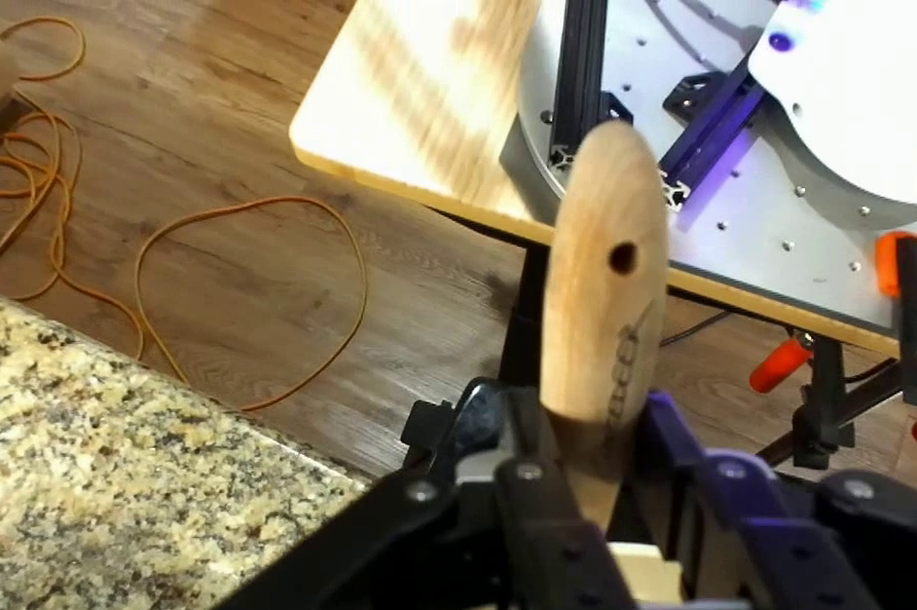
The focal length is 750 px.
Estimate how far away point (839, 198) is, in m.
0.457
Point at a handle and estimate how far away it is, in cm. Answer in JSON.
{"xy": [603, 299], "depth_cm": 14.2}
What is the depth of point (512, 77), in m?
0.496
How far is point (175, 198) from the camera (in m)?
1.484
